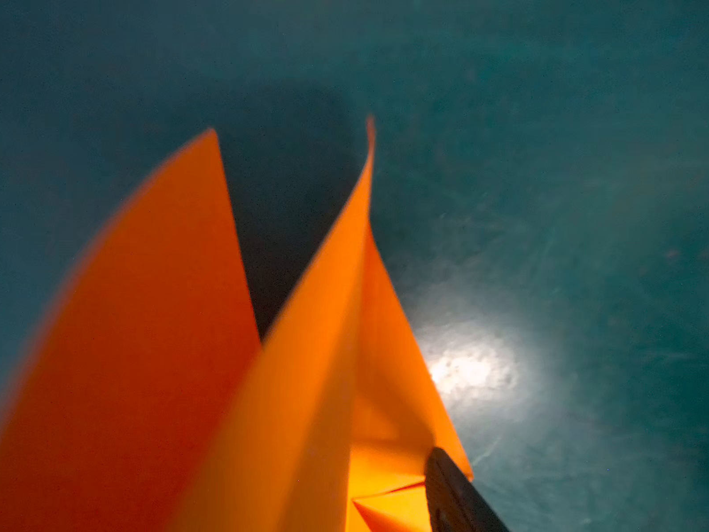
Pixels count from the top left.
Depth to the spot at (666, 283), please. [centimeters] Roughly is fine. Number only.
9
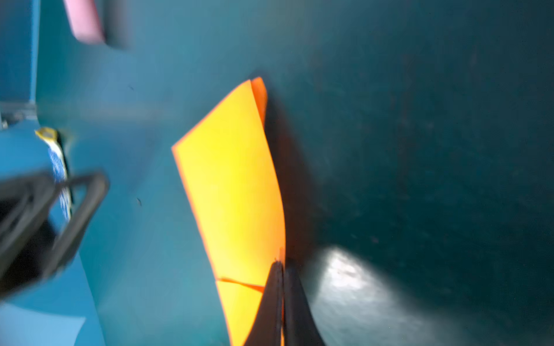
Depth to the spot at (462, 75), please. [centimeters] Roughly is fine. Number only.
7
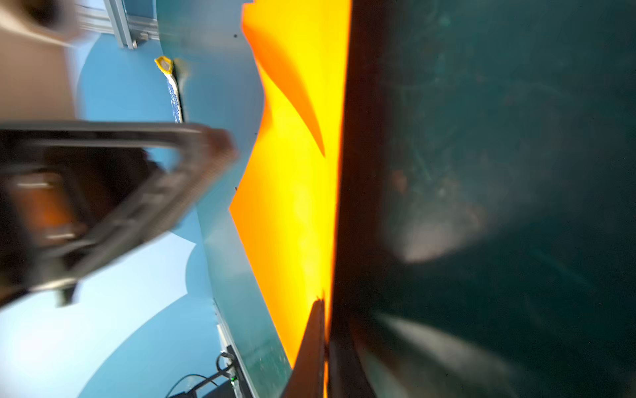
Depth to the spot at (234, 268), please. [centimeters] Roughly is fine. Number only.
30
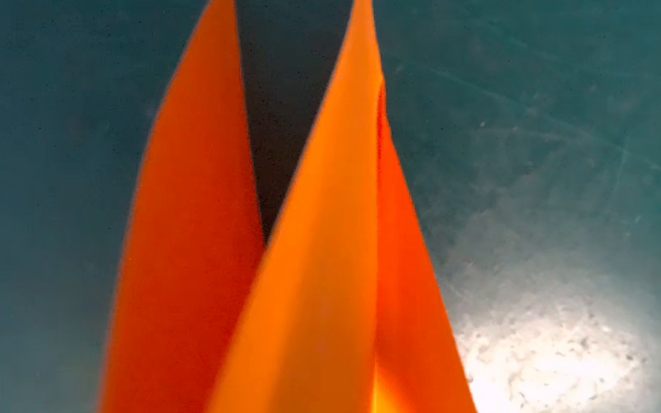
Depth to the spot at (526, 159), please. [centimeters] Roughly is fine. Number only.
11
